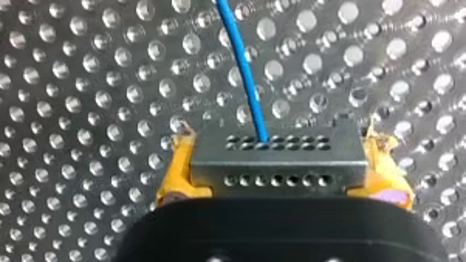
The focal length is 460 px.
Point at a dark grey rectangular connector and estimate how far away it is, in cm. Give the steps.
Pixel: (310, 163)
Edges: (190, 163), (364, 157)
Span in the image = √((364 - 190)² + (163 - 157)²) = 174 px
Actual span ≈ 4.7 cm
Depth = focal length × actual span / span in the image = 460 × 4.7 / 174 = 12.4 cm
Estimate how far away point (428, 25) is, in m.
0.214
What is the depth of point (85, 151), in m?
0.281
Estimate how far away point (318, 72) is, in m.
0.233
